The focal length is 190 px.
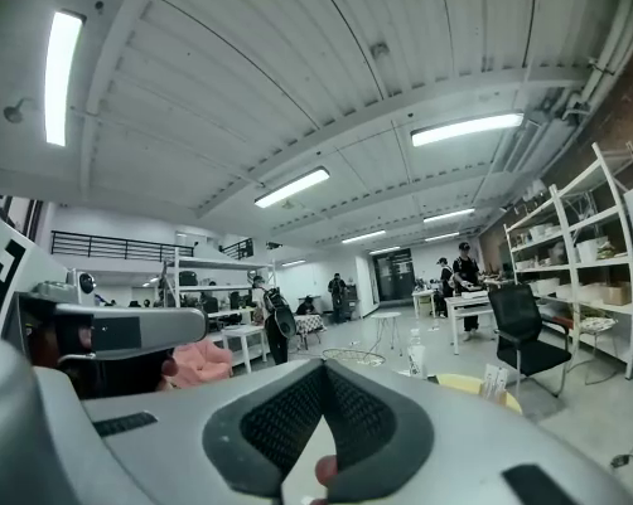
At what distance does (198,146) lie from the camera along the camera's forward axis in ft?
6.21

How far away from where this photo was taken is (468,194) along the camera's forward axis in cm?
365.6

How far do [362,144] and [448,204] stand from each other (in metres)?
3.44

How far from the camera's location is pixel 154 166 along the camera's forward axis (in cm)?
198.0

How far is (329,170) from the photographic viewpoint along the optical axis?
9.109 feet

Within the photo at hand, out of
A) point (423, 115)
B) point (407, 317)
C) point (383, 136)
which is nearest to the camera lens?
point (423, 115)

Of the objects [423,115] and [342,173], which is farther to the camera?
[342,173]

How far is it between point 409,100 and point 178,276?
347.6 centimetres

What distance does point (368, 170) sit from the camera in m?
2.83

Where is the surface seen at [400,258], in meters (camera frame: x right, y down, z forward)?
(2.791, 0.190, 5.983)

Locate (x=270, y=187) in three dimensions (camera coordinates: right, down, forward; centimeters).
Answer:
(-73.6, -105.5, 293.4)

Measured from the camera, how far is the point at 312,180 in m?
2.31

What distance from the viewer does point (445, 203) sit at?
4.15 meters

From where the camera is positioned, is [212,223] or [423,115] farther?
[212,223]

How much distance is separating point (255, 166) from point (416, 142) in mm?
2039

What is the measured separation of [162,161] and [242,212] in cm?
188.4

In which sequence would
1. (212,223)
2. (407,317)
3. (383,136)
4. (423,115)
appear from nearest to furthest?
(423,115)
(383,136)
(212,223)
(407,317)

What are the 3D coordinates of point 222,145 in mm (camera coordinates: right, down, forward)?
(-1110, -1280, 1976)

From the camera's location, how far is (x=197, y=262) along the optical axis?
2.75 m

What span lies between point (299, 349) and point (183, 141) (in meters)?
4.03

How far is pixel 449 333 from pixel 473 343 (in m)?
0.79

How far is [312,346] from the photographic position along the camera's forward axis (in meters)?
3.83

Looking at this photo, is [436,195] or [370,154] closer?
[370,154]
